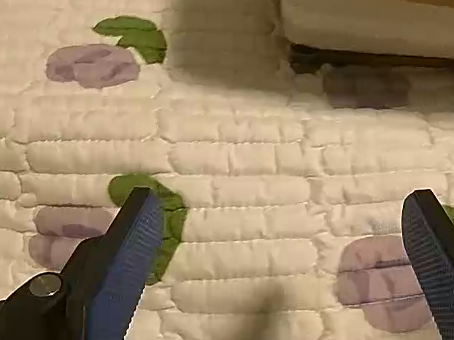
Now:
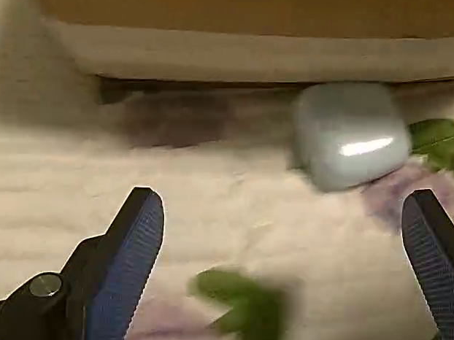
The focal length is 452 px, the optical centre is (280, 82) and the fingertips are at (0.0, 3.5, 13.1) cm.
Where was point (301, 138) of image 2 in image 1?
out of view
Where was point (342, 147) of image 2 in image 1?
out of view
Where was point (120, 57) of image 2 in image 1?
[332, 25]
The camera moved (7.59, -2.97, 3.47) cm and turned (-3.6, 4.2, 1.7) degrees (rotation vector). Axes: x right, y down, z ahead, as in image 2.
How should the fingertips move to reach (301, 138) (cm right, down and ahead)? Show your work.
Match in image 1: out of view, so can't triangulate
Estimated depth ~ 19.1 cm
Right of the camera = (x - centre x) * depth / focal length = (301 - 280) * 19.1 / 452 = 0.9 cm
Down from the camera = (y - centre y) * depth / focal length = (138 - 82) * 19.1 / 452 = 2.4 cm
Offset = (right, down, depth) - fingertips = (0.9, 2.4, 19.1) - (0.0, 3.5, 13.1) = (0.9, -1.1, 6.0) cm
Between the fingers? no
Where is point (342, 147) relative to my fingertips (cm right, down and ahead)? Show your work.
Match in image 1: out of view, so can't triangulate
Estimated depth ~ 18.3 cm
Right of the camera = (x - centre x) * depth / focal length = (342 - 280) * 18.3 / 452 = 2.5 cm
Down from the camera = (y - centre y) * depth / focal length = (147 - 82) * 18.3 / 452 = 2.6 cm
Offset = (right, down, depth) - fingertips = (2.5, 2.6, 18.3) - (0.0, 3.5, 13.1) = (2.5, -0.9, 5.2) cm
Between the fingers? no
